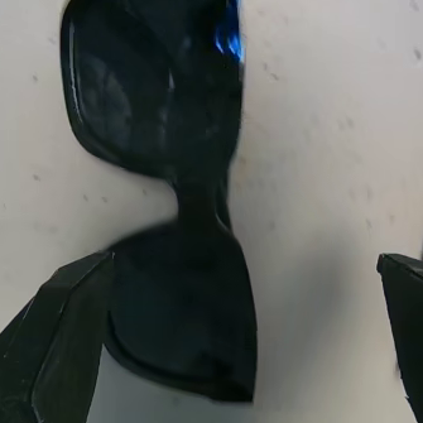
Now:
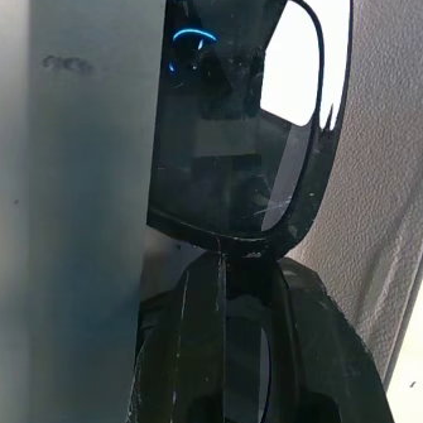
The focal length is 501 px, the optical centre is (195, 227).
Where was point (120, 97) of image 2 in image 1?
out of view
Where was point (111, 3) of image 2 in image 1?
out of view
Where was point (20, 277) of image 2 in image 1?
out of view
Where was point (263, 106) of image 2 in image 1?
out of view
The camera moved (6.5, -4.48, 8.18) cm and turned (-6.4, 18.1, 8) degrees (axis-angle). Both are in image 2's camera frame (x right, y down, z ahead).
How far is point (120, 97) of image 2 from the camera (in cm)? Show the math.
Same point in image 1: out of view, so can't triangulate
Estimated depth ≈ 9.4 cm
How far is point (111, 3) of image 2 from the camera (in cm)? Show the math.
Same point in image 1: out of view, so can't triangulate
Estimated depth ≈ 8.8 cm
